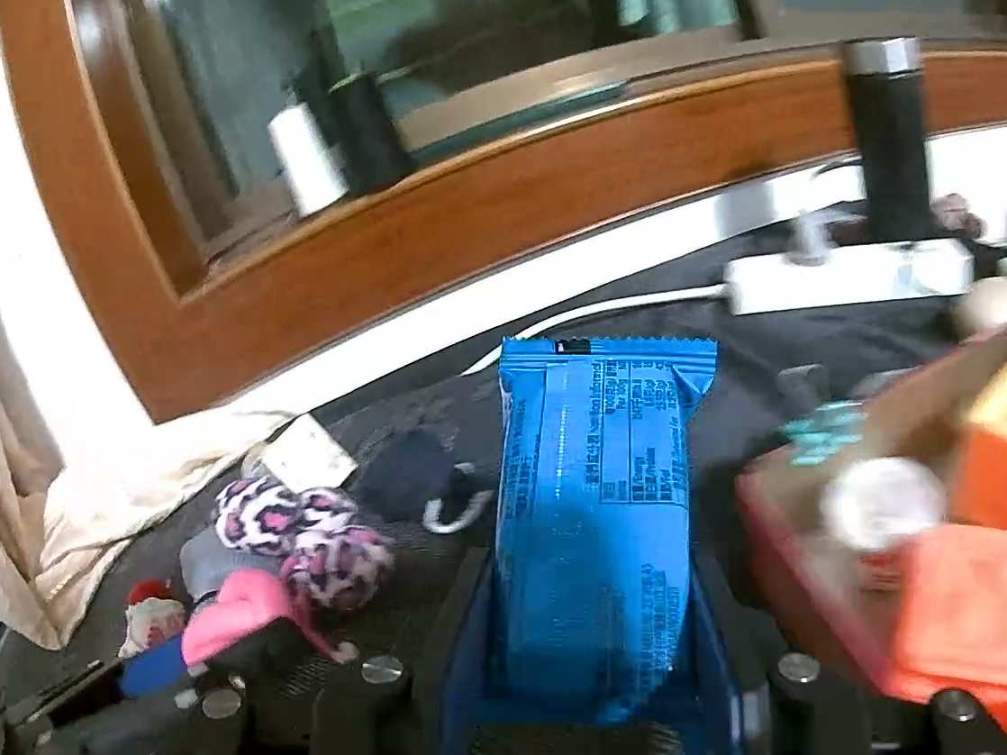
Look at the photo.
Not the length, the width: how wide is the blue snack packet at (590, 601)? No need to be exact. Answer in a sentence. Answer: Side to side, the width of the blue snack packet at (590, 601) is about 4 cm.
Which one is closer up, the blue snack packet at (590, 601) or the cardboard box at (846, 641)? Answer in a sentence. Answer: Looking at the blue snack packet at (590, 601) and the cardboard box at (846, 641), what sits nearer the lens is the blue snack packet.
